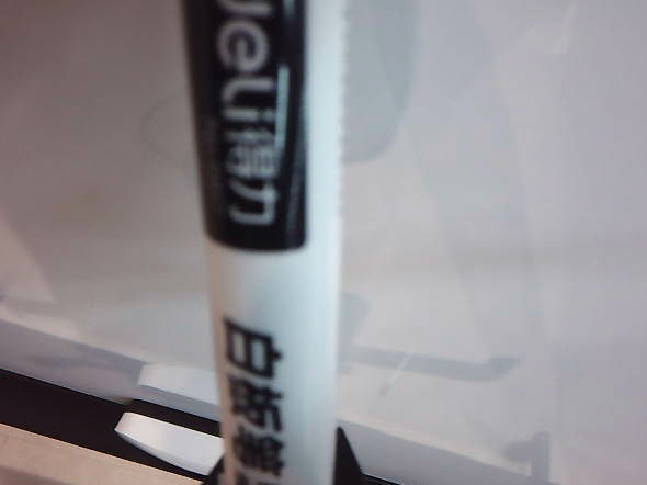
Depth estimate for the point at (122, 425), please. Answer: ~14 inches
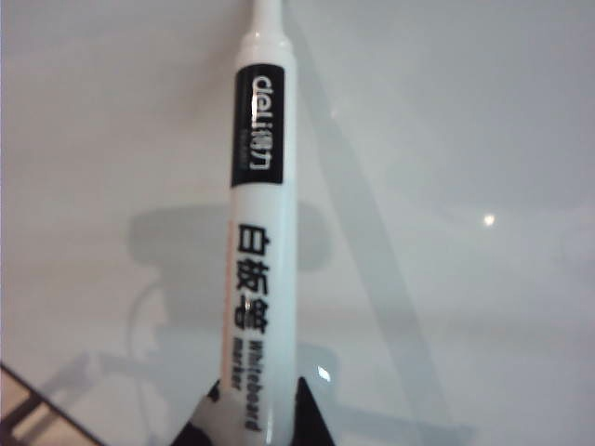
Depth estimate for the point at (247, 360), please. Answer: ~3 inches
